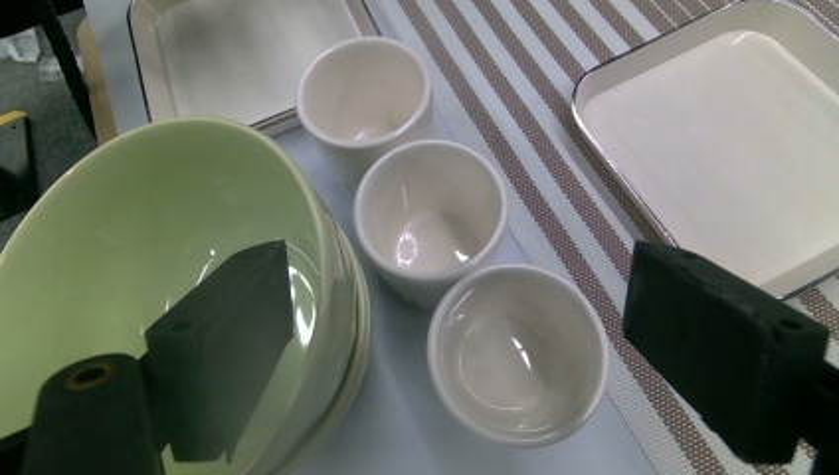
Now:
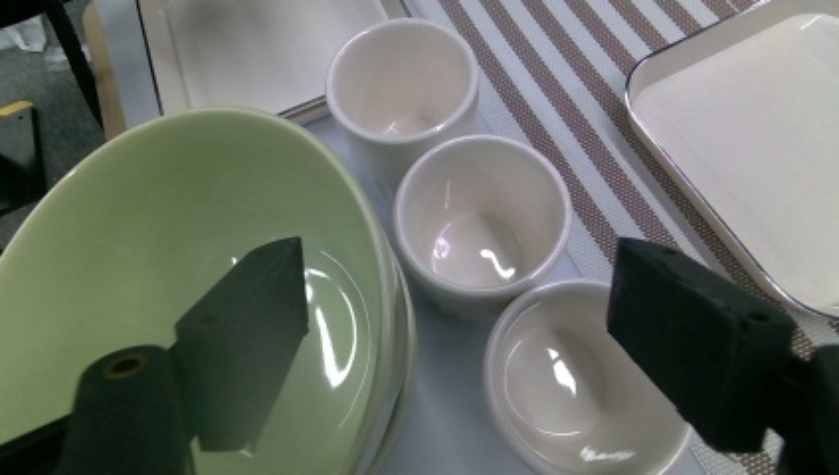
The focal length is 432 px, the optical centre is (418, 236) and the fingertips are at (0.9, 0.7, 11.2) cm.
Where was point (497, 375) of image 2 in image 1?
[441, 351]
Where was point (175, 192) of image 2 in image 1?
[158, 192]
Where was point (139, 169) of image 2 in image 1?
[126, 170]
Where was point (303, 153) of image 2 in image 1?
[270, 161]
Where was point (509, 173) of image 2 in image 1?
[457, 171]
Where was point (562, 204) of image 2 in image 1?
[499, 197]
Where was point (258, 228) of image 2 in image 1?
[235, 226]
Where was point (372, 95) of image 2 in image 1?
[341, 106]
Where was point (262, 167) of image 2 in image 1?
[234, 168]
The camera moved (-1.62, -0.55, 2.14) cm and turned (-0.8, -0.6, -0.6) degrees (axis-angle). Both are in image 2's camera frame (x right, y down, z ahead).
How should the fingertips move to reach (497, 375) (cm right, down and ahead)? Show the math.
In image 1: (441, 351)
Lens distortion: small
With the camera's turn undone = (441, 351) rotated by (0.8, 0.6, 0.6) degrees = (444, 345)
Parallax in x = 444 - 497 = -53 px
Pixels from centre = 444 - 418 = 26 px
Depth = (focal length × move right - pixels from centre × move ahead) / parallax = (432 × (-1.62) - 26 × 2.14) / (-53) = (-699.84 - 55.64) / (-53) = -755.48 / (-53) = 14.3 cm
Right of the camera = (x - centre x) × depth / focal length = (497 - 418) × 14.3 / 432 = 2.6 cm
Down from the camera = (y - centre y) × depth / focal length = (375 - 236) × 14.3 / 432 = 4.6 cm
From the fingertips = (right, down, depth) - fingertips = (2.6, 4.6, 14.3) - (0.9, 0.7, 11.2) = (1.7, 3.9, 3.1) cm
If I closed now, would that point be between the fingertips? no
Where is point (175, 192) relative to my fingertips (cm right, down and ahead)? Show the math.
In image 1: (158, 192)
Lens distortion: small, but the parallax is too slight for a reliable depth
Depth ≈ 14.5 cm
Right of the camera = (x - centre x) × depth / focal length = (175 - 418) × 14.5 / 432 = -8.2 cm
Down from the camera = (y - centre y) × depth / focal length = (192 - 236) × 14.5 / 432 = -1.5 cm
From the fingertips = (right, down, depth) - fingertips = (-8.2, -1.5, 14.5) - (0.9, 0.7, 11.2) = (-9.1, -2.2, 3.3) cm
If I closed now, would that point be between the fingertips? no
